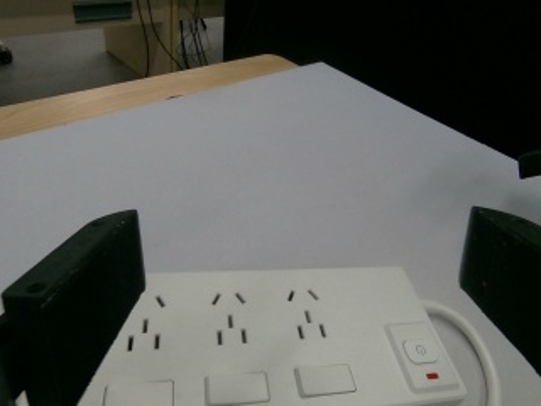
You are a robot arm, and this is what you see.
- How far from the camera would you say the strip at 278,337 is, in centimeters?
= 19.4
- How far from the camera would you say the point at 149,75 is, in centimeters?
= 165.0
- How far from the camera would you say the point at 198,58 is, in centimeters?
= 170.4
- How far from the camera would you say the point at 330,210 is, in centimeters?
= 31.7
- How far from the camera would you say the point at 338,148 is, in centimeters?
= 39.7
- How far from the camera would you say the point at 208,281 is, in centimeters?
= 21.3
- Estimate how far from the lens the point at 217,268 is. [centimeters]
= 25.1
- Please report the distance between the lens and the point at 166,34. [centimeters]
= 150.2
